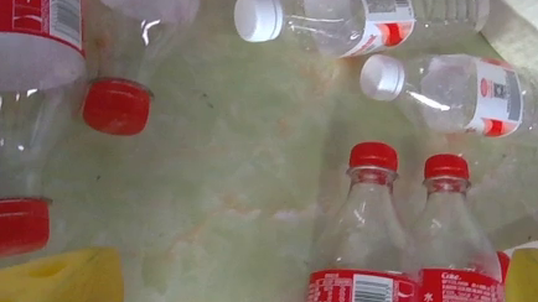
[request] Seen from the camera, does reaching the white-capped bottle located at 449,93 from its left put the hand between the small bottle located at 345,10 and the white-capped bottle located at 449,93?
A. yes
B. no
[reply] A
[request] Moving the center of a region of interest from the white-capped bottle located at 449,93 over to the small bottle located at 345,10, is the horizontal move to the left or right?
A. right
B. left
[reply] B
